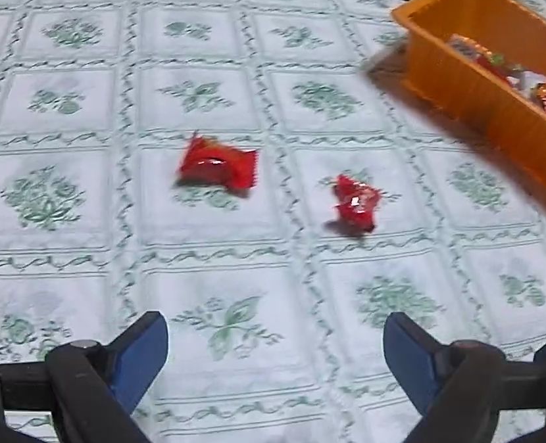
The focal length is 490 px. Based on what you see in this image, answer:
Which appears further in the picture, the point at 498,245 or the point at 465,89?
the point at 465,89

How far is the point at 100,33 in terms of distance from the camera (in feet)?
1.212

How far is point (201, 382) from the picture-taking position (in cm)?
22.9

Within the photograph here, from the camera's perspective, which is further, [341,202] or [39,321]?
[341,202]

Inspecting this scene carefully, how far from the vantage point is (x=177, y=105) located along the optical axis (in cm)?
33.3

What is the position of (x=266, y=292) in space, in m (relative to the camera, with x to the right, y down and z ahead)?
(-0.004, 0.038, 0.265)

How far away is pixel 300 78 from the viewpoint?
0.380m

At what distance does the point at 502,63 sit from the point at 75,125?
407 millimetres

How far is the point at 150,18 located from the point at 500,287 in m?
0.352

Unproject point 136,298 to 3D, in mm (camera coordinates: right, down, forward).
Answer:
(-71, 40, 248)

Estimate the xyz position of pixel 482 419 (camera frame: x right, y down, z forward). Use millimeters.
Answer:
(35, 33, 72)

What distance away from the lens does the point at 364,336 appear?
0.260 meters

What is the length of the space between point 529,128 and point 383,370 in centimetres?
22.4

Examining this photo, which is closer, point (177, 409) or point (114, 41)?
point (177, 409)

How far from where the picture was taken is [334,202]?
12.27 inches

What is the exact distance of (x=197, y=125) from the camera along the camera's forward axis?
324 millimetres

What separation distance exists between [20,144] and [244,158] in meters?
0.147

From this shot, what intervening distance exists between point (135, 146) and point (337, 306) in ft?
0.522

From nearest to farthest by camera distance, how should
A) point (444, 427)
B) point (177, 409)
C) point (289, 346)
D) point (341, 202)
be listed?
point (444, 427) → point (177, 409) → point (289, 346) → point (341, 202)

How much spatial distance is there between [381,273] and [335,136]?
112 mm

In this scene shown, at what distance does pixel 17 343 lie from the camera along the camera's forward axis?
219 millimetres

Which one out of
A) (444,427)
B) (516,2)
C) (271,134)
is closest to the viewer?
(444,427)

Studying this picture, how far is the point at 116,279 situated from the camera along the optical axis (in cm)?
25.2
